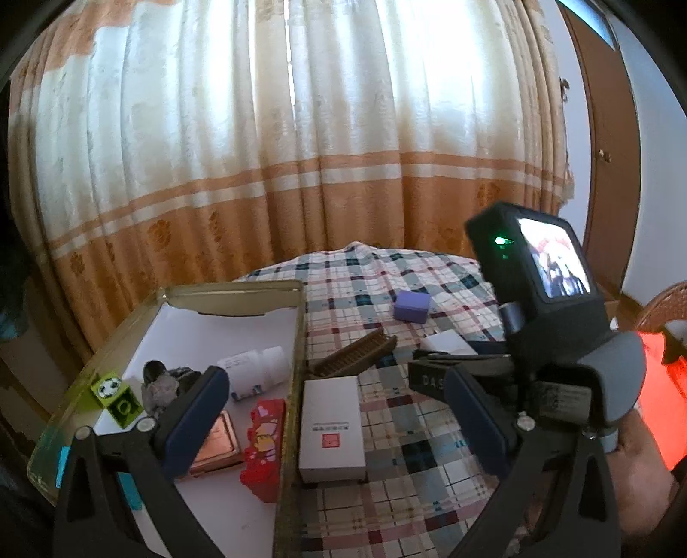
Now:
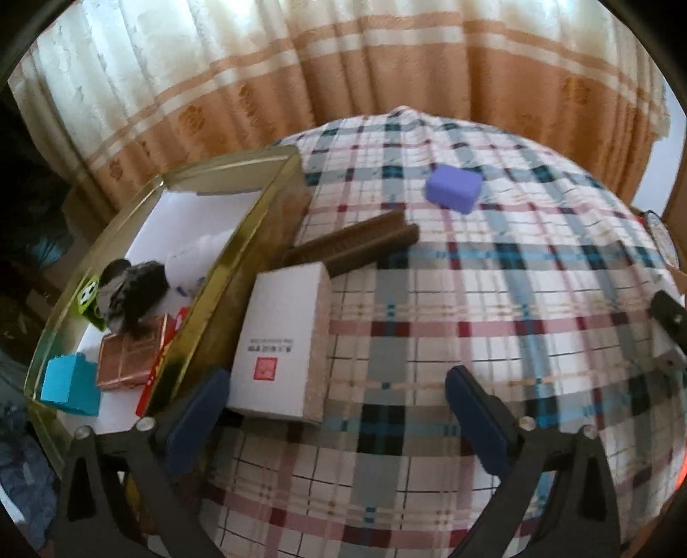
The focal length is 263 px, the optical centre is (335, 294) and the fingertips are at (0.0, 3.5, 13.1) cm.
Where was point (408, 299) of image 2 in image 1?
[404, 382]
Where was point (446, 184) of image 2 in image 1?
[406, 304]
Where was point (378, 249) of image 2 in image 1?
[374, 356]
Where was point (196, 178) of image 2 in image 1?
[198, 299]
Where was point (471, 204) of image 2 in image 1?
[425, 316]
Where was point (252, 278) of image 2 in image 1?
[302, 384]
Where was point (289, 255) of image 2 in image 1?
[315, 367]
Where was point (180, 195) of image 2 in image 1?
[180, 311]
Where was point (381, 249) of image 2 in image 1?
[376, 356]
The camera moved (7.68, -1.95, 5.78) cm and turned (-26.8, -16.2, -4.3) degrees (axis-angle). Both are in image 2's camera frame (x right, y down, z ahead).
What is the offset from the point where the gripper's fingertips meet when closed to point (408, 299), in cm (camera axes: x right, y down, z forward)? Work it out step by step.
Match in image 1: (404, 382)
Lens distortion: small
Without the rotation = (404, 382) rotated by (26.8, 16.2, 4.3) degrees = (485, 266)
Shift in x = 485 - 408 = 77 px
Pixels from centre = 485 - 335 = 150 px
Depth = (focal length * move right - pixels from centre * move ahead) / shift = (263 * 7.68 - 150 * 5.78) / 77 = (2019.84 - 867) / 77 = 1152.84 / 77 = 15.0 cm
Right of the camera = (x - centre x) * depth / focal length = (408 - 335) * 15.0 / 263 = 4.2 cm
Down from the camera = (y - centre y) * depth / focal length = (299 - 294) * 15.0 / 263 = 0.3 cm
From the fingertips = (right, down, depth) - fingertips = (4.2, 0.3, 15.0) - (0.0, 3.5, 13.1) = (4.2, -3.2, 1.9) cm
Between the fingers? no
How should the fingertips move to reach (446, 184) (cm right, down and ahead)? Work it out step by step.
Match in image 1: (406, 304)
Lens distortion: too large to triangulate
Depth ~ 17.4 cm
Right of the camera ~ 8.4 cm
Down from the camera ~ -8.3 cm
From the fingertips = (right, down, depth) - fingertips = (8.4, -8.3, 17.4) - (0.0, 3.5, 13.1) = (8.4, -11.8, 4.3) cm
Between the fingers? no
